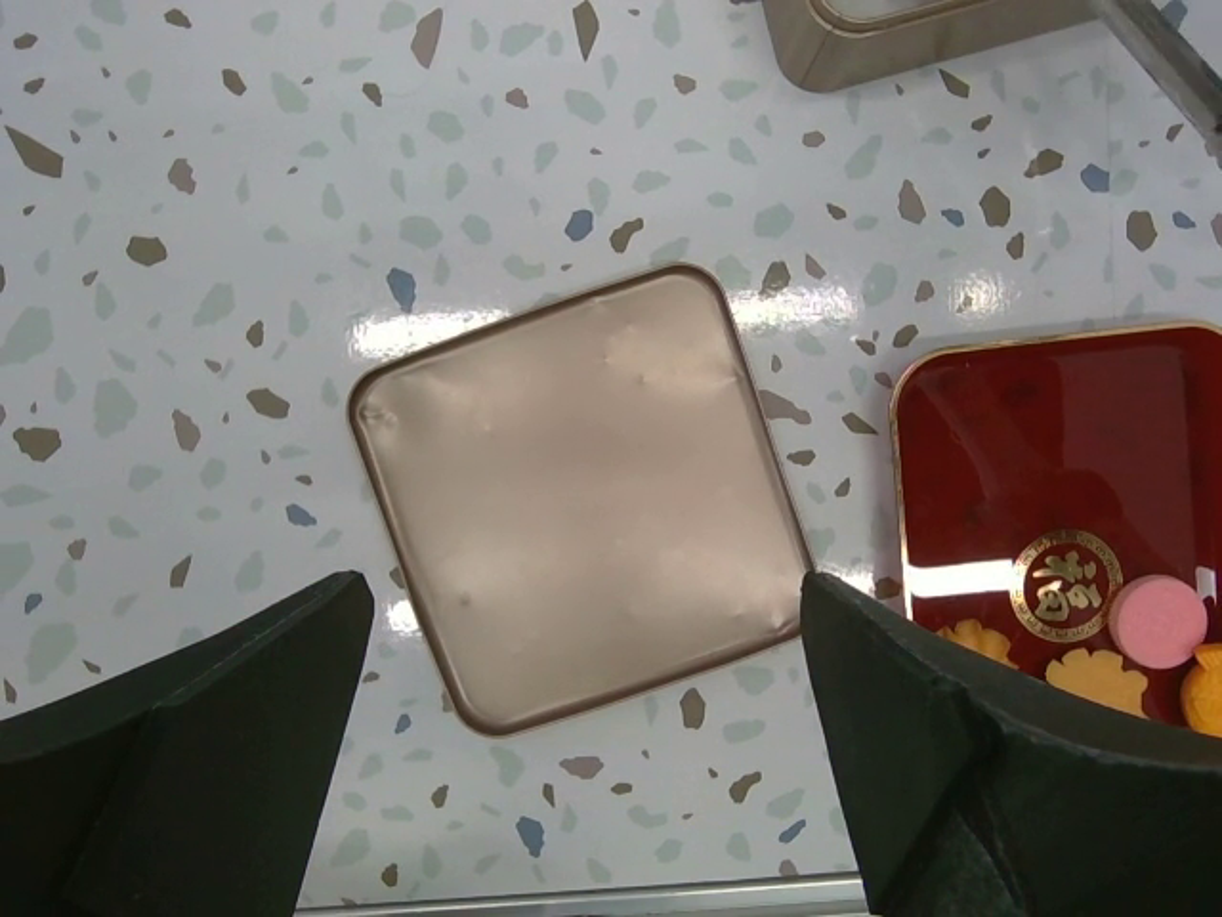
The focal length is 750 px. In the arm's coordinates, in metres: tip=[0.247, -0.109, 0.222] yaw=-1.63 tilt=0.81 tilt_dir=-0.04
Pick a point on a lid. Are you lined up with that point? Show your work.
Lid: at (583, 493)
Where the gripper would land if it went straight down: (607, 501)
Offset right in the picture ≈ -0.012 m
Offset up in the picture ≈ 0.004 m
Picture right, in the arm's axes = (cos(yaw), sin(yaw)) = (cos(-1.63), sin(-1.63)) = (-0.059, -0.998)
Picture up, in the arm's axes = (-sin(yaw), cos(yaw)) = (0.998, -0.059)
Move = offset right · picture right + offset up · picture up = -0.012 · (-0.059, -0.998) + 0.004 · (0.998, -0.059) = (0.005, 0.012) m
Goal = tip + move = (0.247, -0.109) + (0.005, 0.012) = (0.252, -0.097) m
Distance to move = √(0.005² + 0.012²) = 0.013 m
Lined up (within 0.02 m)? 0.013 < 0.02, so yes
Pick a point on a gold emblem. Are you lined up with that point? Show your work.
Gold emblem: at (1066, 585)
Where the gripper would land if it went straight down: (607, 501)
Offset right in the picture ≈ 0.223 m
Offset up in the picture ≈ -0.039 m
Picture right, in the arm's axes = (cos(yaw), sin(yaw)) = (cos(-1.63), sin(-1.63)) = (-0.059, -0.998)
Picture up, in the arm's axes = (-sin(yaw), cos(yaw)) = (0.998, -0.059)
Move = offset right · picture right + offset up · picture up = 0.223 · (-0.059, -0.998) + (-0.039) · (0.998, -0.059) = (-0.052, -0.220) m
Goal = tip + move = (0.247, -0.109) + (-0.052, -0.220) = (0.195, -0.329) m
Distance to move = √((-0.052)² + (-0.220)²) = 0.226 m
Lined up (within 0.02 m)? 0.226 ≥ 0.02, so no
